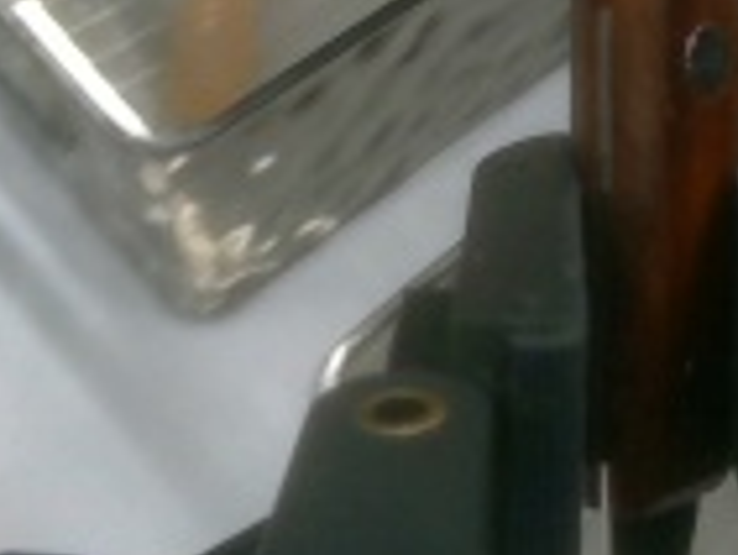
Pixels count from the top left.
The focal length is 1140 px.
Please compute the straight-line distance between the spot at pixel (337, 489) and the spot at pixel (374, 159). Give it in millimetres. roughly 183 mm
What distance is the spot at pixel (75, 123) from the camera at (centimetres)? roughly 20.7 cm
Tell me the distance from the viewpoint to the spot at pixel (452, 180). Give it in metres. roughly 0.272 m
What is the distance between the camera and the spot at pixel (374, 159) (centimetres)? roughly 24.5 cm
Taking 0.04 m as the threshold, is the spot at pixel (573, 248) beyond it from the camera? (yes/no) yes
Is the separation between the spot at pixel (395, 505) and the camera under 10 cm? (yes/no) yes
